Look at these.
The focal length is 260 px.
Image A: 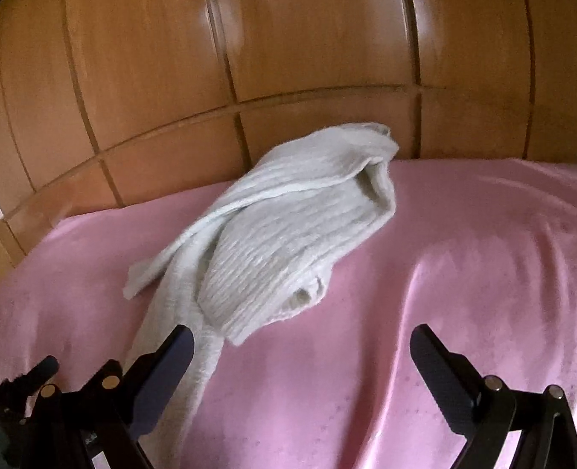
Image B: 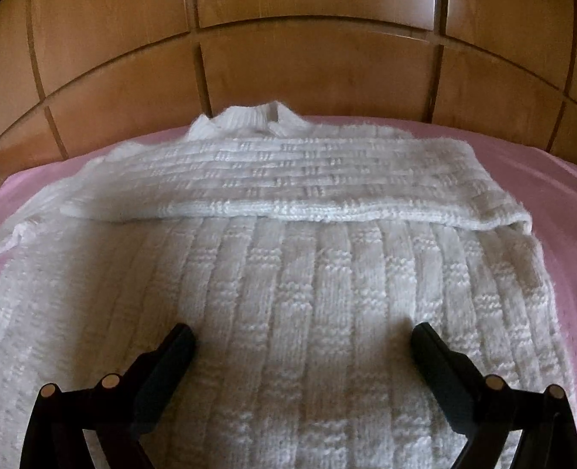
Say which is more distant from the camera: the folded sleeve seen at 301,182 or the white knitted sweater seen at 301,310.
The folded sleeve.
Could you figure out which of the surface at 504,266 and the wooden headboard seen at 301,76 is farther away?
The wooden headboard seen at 301,76.
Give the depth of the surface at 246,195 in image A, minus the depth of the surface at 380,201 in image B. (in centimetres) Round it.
22 cm.
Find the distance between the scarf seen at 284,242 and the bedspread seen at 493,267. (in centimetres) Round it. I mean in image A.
26 cm.
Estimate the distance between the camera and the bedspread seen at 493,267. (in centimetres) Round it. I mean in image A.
25 cm.
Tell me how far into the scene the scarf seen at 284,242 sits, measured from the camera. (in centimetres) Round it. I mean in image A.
28 cm.
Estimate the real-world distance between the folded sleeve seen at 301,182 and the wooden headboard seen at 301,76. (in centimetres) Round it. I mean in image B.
32 cm.
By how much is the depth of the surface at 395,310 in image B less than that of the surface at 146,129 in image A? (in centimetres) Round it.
43 cm.
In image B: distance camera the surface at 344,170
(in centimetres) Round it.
19 cm.
